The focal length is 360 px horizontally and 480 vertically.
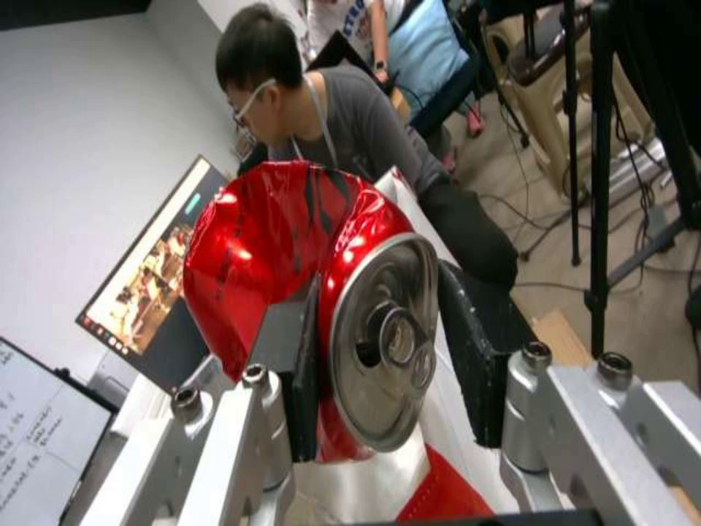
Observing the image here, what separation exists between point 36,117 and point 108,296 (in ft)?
8.714

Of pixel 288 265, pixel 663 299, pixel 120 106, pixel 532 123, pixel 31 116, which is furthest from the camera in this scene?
pixel 120 106

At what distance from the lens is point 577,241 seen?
1274 millimetres

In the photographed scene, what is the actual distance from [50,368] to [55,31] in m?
2.650

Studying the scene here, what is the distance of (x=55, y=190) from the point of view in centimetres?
268.9

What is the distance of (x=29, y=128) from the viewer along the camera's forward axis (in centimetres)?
274.3

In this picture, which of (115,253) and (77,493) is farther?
(115,253)

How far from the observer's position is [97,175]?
9.872ft

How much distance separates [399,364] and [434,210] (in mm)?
988

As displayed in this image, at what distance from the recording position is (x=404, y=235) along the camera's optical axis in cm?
10.8

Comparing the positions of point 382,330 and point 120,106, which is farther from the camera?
point 120,106

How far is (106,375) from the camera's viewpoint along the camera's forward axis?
94.72 inches

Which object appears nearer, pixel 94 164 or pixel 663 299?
pixel 663 299

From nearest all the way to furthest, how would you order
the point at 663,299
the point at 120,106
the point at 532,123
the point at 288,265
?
the point at 288,265, the point at 663,299, the point at 532,123, the point at 120,106

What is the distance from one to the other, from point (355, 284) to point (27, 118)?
3.768m

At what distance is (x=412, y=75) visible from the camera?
180.8cm

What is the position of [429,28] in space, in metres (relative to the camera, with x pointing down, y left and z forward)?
(-0.888, -0.397, 1.768)

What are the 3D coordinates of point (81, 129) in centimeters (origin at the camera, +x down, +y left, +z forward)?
(-89.4, 235.8, 308.7)

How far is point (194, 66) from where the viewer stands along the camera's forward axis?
182.65 inches

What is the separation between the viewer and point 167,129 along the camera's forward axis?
3934 millimetres

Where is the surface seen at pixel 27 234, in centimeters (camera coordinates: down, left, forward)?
(-15.8, 220.8, 240.6)

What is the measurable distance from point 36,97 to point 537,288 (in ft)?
12.506

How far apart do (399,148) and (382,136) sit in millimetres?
62
